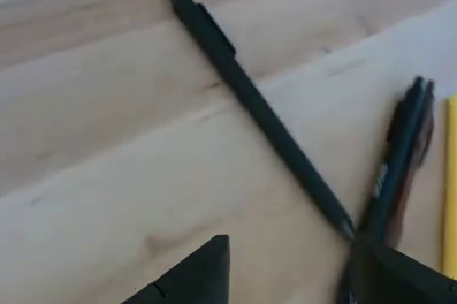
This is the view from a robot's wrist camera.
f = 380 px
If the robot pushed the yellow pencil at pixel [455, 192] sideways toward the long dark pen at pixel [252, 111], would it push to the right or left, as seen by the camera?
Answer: Left
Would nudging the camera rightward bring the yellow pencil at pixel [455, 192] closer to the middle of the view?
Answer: Yes
